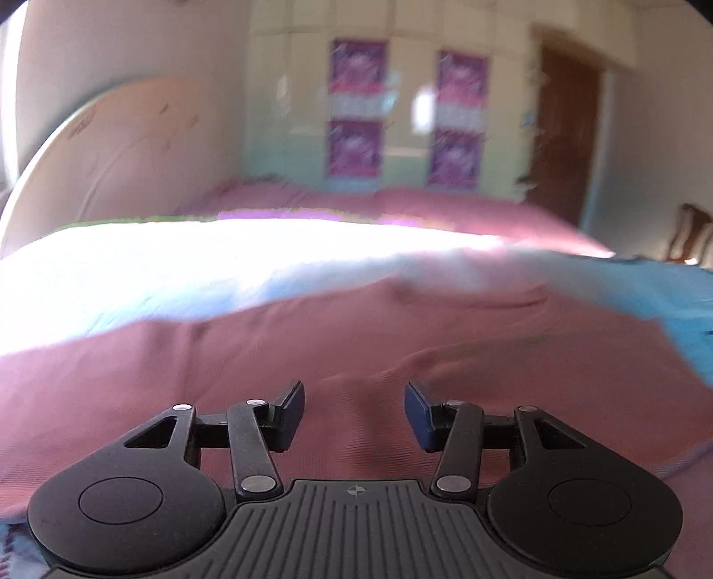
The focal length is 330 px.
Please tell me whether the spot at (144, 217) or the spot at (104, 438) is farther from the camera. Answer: I'd go with the spot at (144, 217).
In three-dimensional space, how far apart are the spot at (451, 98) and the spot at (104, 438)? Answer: Straight line: 2.66 meters.
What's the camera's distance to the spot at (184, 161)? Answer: 1.28 meters, roughly.
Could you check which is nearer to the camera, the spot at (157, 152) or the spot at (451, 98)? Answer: The spot at (157, 152) is closer.
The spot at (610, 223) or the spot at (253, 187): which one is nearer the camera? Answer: The spot at (253, 187), it seems.
